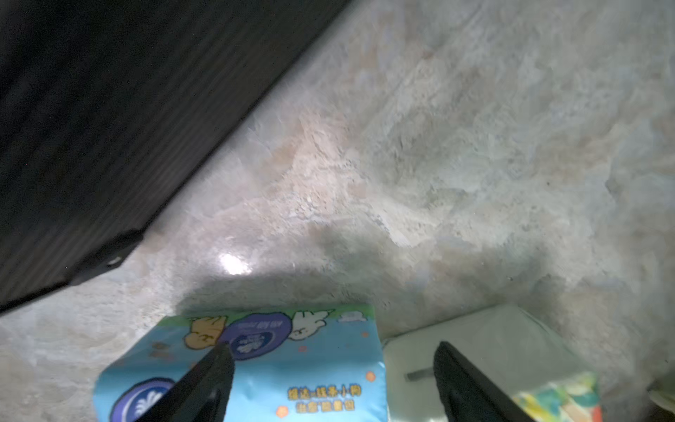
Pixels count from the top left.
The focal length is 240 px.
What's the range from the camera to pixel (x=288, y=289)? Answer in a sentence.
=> The camera sees pixel (x=288, y=289) at a depth of 158 mm.
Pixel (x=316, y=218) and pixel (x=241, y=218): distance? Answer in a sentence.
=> The distance from pixel (x=316, y=218) to pixel (x=241, y=218) is 48 mm.
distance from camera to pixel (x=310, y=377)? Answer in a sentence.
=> Pixel (x=310, y=377) is at a depth of 107 mm.
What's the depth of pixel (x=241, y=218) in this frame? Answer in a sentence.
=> The picture puts pixel (x=241, y=218) at a depth of 152 mm.
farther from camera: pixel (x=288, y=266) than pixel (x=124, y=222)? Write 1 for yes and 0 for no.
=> 1
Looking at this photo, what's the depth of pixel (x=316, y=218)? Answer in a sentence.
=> The depth of pixel (x=316, y=218) is 149 mm.
